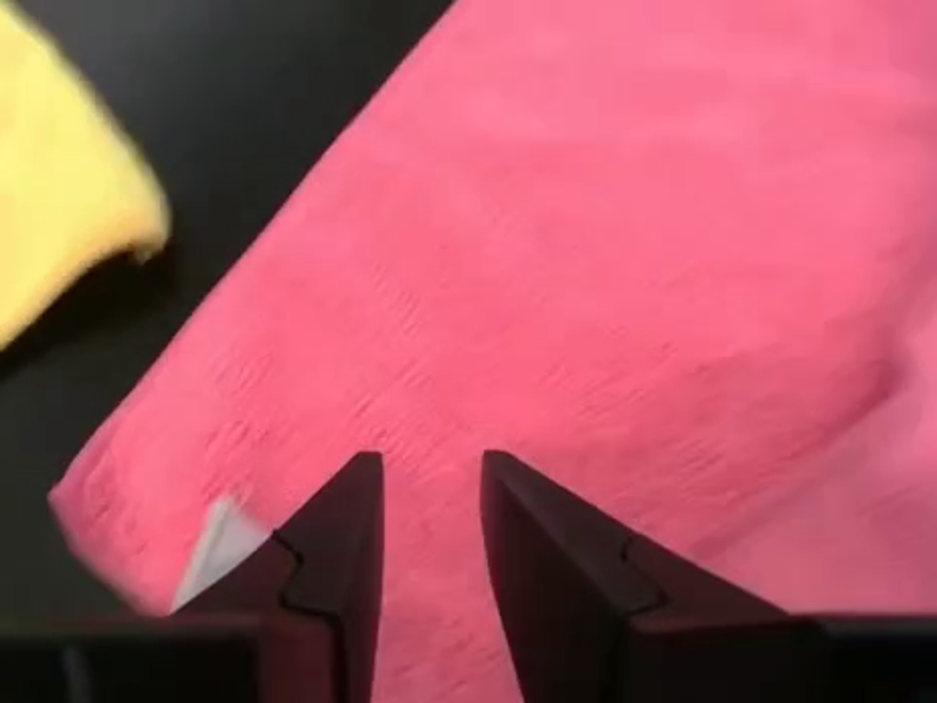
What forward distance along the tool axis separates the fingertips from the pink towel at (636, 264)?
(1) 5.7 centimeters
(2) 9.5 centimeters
(1)
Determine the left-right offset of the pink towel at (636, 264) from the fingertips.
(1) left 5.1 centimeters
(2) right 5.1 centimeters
(2)
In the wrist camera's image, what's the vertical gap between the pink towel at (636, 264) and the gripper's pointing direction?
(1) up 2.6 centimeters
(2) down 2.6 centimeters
(1)
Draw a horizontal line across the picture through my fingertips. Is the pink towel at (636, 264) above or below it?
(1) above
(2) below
(1)
